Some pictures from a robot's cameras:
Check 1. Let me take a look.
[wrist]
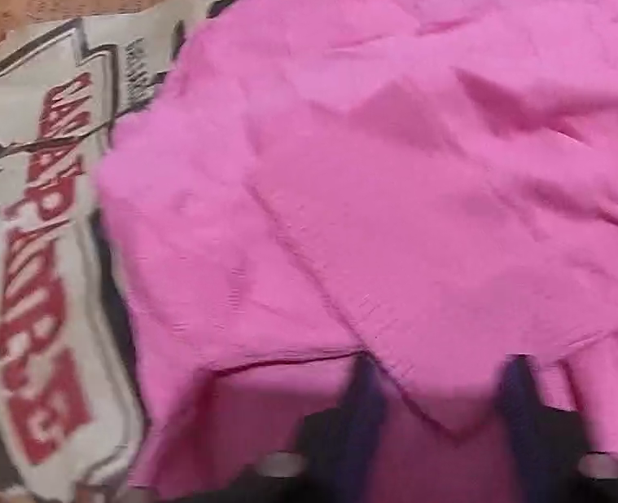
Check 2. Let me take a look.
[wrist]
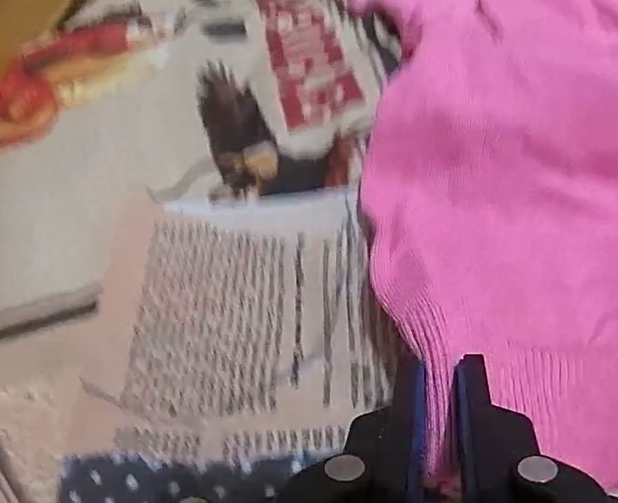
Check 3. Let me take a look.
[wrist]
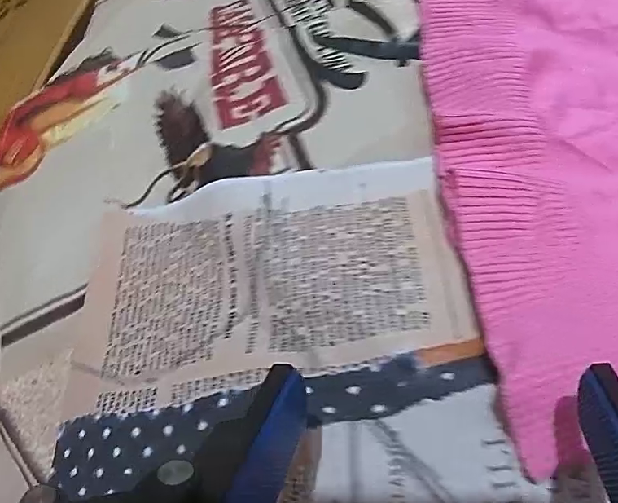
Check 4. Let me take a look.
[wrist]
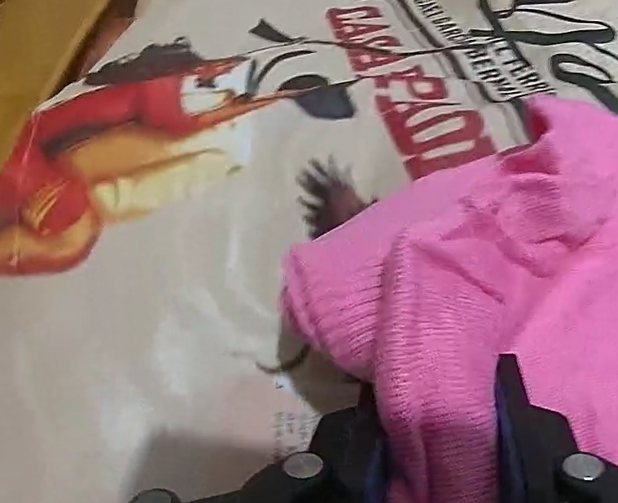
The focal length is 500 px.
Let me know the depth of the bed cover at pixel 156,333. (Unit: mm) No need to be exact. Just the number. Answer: 165
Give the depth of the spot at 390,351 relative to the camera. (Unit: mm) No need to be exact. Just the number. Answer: 104
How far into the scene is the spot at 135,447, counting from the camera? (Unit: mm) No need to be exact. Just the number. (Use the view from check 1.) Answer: 133
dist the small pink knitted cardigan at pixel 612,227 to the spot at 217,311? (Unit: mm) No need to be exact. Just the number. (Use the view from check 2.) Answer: 158
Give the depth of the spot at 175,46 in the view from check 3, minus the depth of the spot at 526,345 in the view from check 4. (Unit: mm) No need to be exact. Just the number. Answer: 242
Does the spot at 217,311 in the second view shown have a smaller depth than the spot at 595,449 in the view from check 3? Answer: No
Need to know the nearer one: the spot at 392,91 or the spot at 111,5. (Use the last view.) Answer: spot at 392,91
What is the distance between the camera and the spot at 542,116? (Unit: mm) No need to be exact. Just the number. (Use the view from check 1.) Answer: 127
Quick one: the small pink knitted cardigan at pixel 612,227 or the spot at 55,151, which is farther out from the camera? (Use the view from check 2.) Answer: spot at 55,151
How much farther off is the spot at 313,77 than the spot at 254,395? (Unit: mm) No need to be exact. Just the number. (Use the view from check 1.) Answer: 38
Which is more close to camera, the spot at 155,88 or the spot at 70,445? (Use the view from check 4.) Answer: spot at 70,445
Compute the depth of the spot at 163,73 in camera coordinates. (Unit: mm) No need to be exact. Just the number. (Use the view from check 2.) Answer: 249
